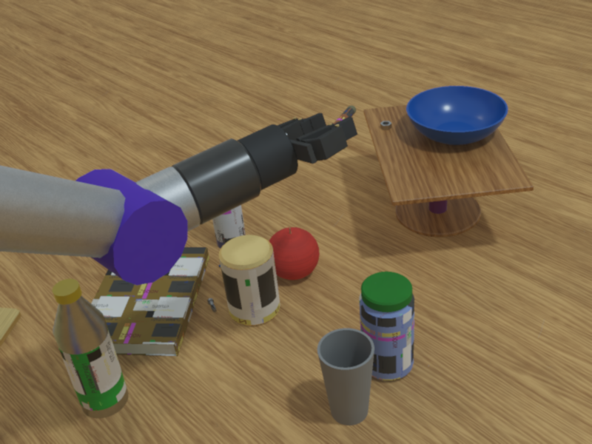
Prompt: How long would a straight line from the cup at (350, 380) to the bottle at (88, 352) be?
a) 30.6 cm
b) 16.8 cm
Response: a) 30.6 cm

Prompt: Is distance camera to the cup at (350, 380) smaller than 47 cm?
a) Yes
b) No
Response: b) No

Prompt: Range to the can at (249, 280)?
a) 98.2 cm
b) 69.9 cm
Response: a) 98.2 cm

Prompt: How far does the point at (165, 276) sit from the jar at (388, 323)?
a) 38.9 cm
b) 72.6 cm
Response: a) 38.9 cm

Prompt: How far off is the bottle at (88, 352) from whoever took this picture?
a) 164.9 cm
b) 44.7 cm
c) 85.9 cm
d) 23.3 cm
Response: c) 85.9 cm

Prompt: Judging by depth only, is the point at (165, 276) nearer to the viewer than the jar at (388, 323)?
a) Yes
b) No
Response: b) No

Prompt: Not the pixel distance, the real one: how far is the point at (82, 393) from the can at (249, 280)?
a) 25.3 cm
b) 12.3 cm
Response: a) 25.3 cm

